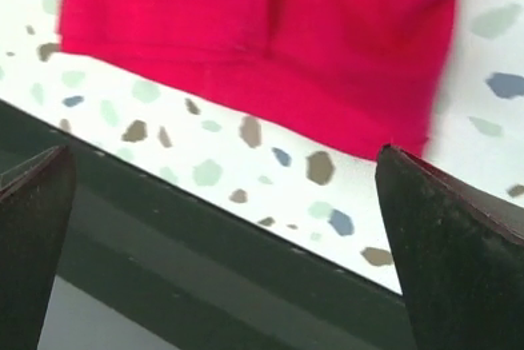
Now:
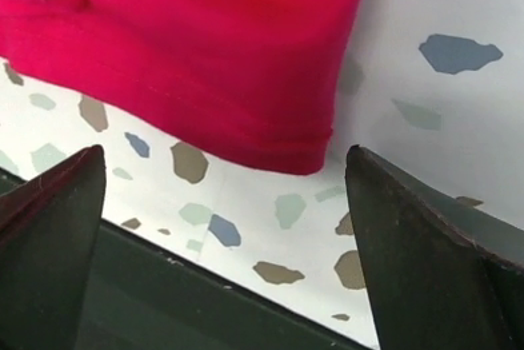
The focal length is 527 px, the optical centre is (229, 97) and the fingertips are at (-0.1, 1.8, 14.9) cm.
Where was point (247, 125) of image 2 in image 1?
[372, 135]
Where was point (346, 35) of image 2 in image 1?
[439, 73]
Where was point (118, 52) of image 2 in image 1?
[284, 86]
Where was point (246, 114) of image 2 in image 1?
[372, 126]
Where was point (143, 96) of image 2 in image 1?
[299, 116]
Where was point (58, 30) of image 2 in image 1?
[244, 72]
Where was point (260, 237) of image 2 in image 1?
[370, 226]
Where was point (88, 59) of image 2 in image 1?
[264, 91]
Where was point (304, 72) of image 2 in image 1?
[413, 97]
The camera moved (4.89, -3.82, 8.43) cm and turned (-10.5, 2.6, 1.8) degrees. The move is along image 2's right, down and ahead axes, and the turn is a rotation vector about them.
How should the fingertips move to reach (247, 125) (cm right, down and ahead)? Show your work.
Match in image 1: (372, 135)
Lens distortion: small
Without the rotation = (372, 135) rotated by (10.5, -2.6, -1.8) degrees = (347, 34)
Shift in x = 347 - 247 = 100 px
Pixels from centre = 347 - 229 = 118 px
Depth = (focal length * move right - pixels from centre * move ahead) / shift = (527 * 4.89 - 118 * 8.43) / 100 = (2577.03 - 994.74) / 100 = 1582.29 / 100 = 15.8 cm
Right of the camera = (x - centre x) * depth / focal length = (247 - 229) * 15.8 / 527 = 0.5 cm
Down from the camera = (y - centre y) * depth / focal length = (125 - 97) * 15.8 / 527 = 0.8 cm
Offset = (right, down, depth) - fingertips = (0.5, 0.8, 15.8) - (-0.1, 1.8, 14.9) = (0.6, -1.0, 0.9) cm
Between the fingers? maybe
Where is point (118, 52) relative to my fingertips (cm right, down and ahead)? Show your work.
Match in image 1: (284, 86)
Lens distortion: small
Without the rotation = (284, 86) rotated by (10.5, -2.6, -1.8) degrees = (259, -13)
Shift in x = 259 - 118 = 141 px
Pixels from centre = 259 - 229 = 30 px
Depth = (focal length * move right - pixels from centre * move ahead) / shift = (527 * 4.89 - 30 * 8.43) / 141 = (2577.03 - 252.9) / 141 = 2324.13 / 141 = 16.5 cm
Right of the camera = (x - centre x) * depth / focal length = (118 - 229) * 16.5 / 527 = -3.5 cm
Down from the camera = (y - centre y) * depth / focal length = (52 - 97) * 16.5 / 527 = -1.4 cm
Offset = (right, down, depth) - fingertips = (-3.5, -1.4, 16.5) - (-0.1, 1.8, 14.9) = (-3.4, -3.2, 1.6) cm
Between the fingers? no
